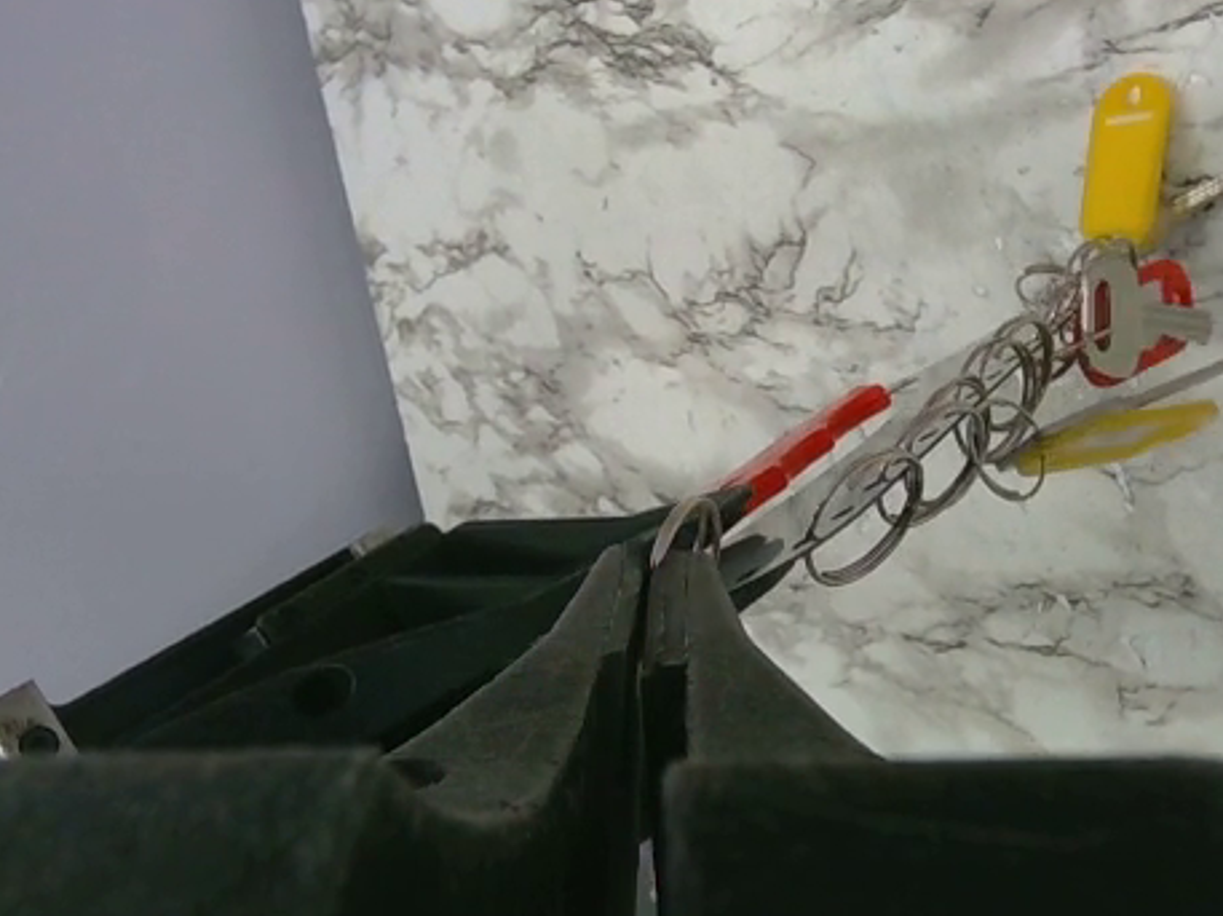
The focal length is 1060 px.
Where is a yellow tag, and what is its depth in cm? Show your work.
Location: (1136, 108)
Opposite edges: (1088, 158), (1163, 164)
Apparent size = sqrt((1163 - 1088)^2 + (164 - 158)^2) = 75 px
True size: about 1.9 cm
Distance from the camera = focal length * true size / apparent size = 1060 * 1.9 / 75 = 26.9 cm
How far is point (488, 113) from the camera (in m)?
0.52
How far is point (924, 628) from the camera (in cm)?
40.2
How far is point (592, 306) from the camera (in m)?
0.50
